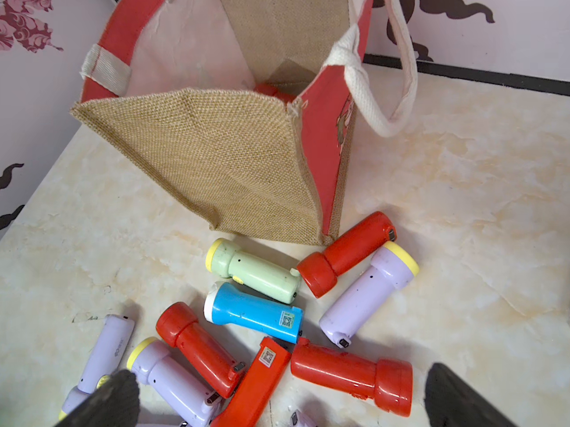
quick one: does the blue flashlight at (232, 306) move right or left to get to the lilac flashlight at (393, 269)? Right.
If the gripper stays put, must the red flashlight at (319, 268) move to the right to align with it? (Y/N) N.
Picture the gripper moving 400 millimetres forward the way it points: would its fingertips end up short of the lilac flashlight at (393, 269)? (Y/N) N.
